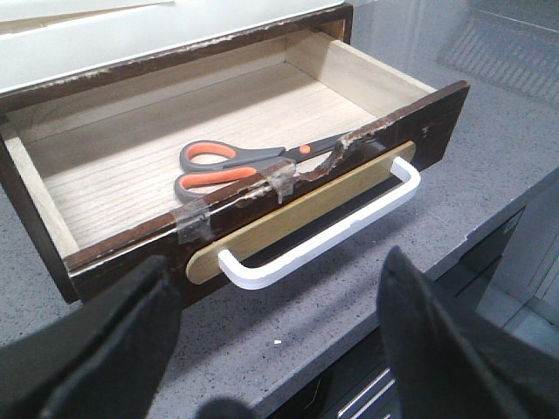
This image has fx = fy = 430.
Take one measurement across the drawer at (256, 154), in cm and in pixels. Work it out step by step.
Real size ~ 36.2 cm
Opposite edges: (21, 220), (465, 96)
Size in pixels = sqrt((465 - 21)**2 + (220 - 96)**2) = 461 px
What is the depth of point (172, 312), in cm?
10.5
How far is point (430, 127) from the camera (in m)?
0.338
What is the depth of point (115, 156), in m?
0.371
